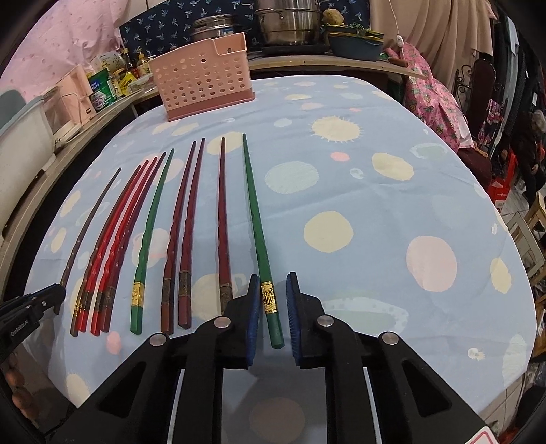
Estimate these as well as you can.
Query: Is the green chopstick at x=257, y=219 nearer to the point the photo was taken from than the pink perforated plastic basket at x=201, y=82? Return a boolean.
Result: True
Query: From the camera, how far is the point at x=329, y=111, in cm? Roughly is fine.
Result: 27 cm.
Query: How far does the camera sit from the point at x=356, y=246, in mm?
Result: 137 mm.
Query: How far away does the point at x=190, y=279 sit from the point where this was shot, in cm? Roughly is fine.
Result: 14 cm.
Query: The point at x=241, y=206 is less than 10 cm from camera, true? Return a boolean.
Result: False
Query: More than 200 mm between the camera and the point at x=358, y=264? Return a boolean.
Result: False
